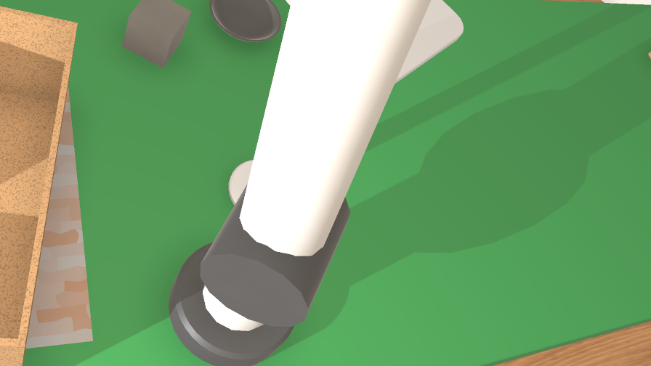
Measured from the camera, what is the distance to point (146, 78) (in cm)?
78.9

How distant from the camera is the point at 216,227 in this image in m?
0.726

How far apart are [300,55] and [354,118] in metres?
0.049

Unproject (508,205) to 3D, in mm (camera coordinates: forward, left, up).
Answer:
(901, -232, -29)

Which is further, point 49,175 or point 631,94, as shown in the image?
point 631,94

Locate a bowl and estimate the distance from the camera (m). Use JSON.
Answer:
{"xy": [247, 19], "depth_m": 0.889}

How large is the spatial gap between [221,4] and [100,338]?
1.461 feet

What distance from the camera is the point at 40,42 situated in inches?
25.64

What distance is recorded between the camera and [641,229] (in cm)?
97.5

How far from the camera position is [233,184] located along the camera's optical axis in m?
0.751

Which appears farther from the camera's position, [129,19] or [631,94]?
[631,94]

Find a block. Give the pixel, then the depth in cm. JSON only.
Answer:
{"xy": [156, 30], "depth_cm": 76.3}

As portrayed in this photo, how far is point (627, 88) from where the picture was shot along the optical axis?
3.731 feet

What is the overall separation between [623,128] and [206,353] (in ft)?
2.466

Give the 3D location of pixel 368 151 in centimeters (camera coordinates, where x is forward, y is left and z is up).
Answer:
(85.8, -5.1, 3.8)

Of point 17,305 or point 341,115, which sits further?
point 17,305

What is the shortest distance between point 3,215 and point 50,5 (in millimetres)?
269

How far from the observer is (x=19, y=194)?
2.168 feet

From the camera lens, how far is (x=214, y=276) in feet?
1.792
